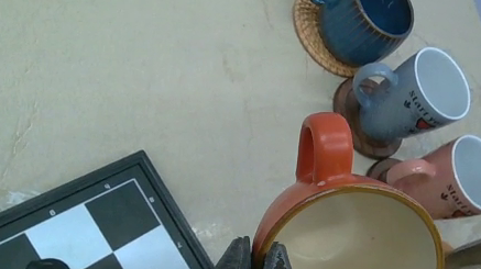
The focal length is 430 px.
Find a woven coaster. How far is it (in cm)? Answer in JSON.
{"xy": [305, 12], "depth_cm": 43.6}
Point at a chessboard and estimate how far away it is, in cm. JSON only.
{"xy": [115, 224], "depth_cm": 27.0}
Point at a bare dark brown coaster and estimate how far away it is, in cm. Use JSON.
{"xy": [347, 105], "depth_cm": 42.7}
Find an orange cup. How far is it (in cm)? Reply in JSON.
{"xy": [361, 243], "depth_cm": 15.3}
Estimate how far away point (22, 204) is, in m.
0.246
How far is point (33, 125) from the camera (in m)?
0.281
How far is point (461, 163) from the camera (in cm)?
39.5
